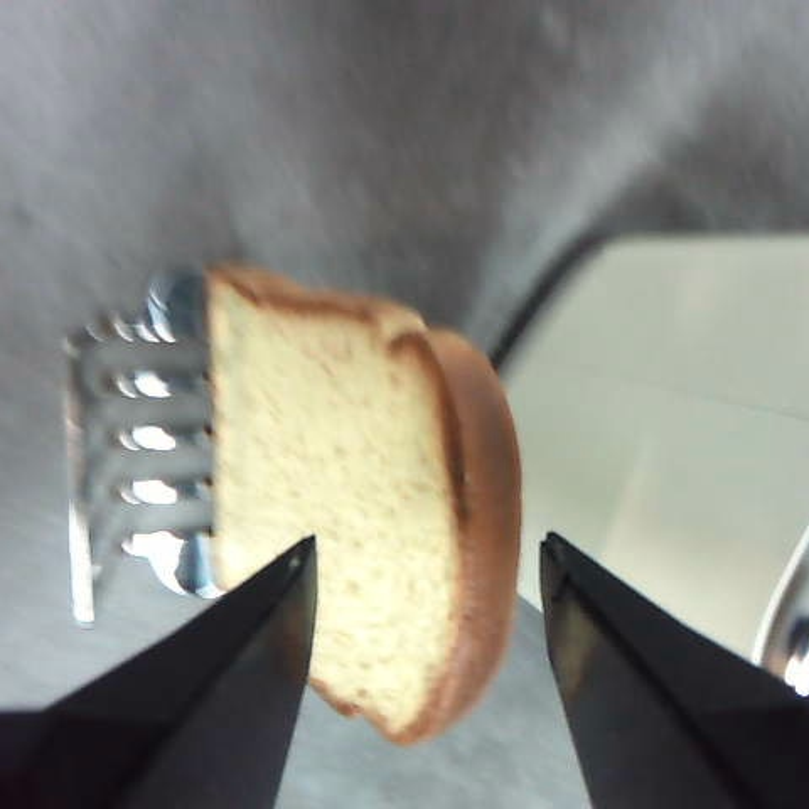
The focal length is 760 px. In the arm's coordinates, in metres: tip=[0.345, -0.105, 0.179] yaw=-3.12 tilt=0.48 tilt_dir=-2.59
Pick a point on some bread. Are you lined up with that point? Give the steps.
Bread: at (363, 420)
Where the gripper would land: (332, 491)
Gap right in the picture: about 0.004 m
Gap up in the picture: about 0.019 m
Picture right, in the arm's axes = (cos(yaw), sin(yaw)) = (cos(-3.12), sin(-3.12)) = (-1.000, -0.022)
Picture up, in the arm's axes = (-sin(yaw), cos(yaw)) = (0.022, -1.000)
Move = gap right * picture right + gap up * picture up = 0.004 * (-1.000, -0.022) + 0.019 * (0.022, -1.000) = (-0.004, -0.019) m
Target = tip + move = (0.345, -0.105) + (-0.004, -0.019) = (0.341, -0.124) m
Distance to move = sqrt((-0.004)^2 + (-0.019)^2) = 0.019 m
Lined up (within 0.02 m)? 0.019 < 0.02, so yes
